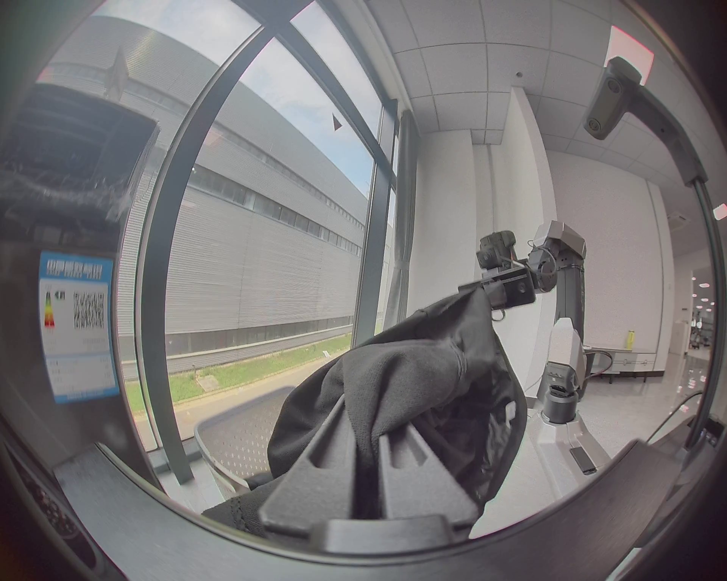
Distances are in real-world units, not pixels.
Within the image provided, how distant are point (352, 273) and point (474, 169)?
6.169 feet

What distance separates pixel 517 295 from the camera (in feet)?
0.715

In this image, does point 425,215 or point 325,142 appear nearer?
point 325,142

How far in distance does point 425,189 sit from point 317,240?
157.5cm

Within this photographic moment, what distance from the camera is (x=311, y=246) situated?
3.639 ft

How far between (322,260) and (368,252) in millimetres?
540

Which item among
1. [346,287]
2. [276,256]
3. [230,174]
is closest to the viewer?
[230,174]

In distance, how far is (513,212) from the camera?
5.698 ft

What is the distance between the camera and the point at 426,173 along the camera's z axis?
80.65 inches

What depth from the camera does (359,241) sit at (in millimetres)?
1582

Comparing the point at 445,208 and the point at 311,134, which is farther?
the point at 445,208

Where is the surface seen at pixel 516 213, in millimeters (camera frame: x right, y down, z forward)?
(1620, -800, 1653)

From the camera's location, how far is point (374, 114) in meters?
1.541

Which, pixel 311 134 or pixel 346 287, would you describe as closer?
pixel 311 134

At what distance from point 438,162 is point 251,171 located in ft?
7.086

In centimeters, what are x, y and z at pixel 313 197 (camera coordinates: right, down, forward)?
(-28.0, -54.0, 106.3)

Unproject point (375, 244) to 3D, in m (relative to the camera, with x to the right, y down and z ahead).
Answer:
(0.120, -0.389, 1.649)

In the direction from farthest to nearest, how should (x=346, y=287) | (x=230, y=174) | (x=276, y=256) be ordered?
(x=346, y=287) → (x=276, y=256) → (x=230, y=174)

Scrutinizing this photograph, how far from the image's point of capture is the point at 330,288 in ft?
4.331

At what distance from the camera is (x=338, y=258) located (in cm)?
136.1

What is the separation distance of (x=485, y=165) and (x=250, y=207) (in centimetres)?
270.5

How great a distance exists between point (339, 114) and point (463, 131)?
5.928 ft

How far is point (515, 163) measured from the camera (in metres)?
1.549
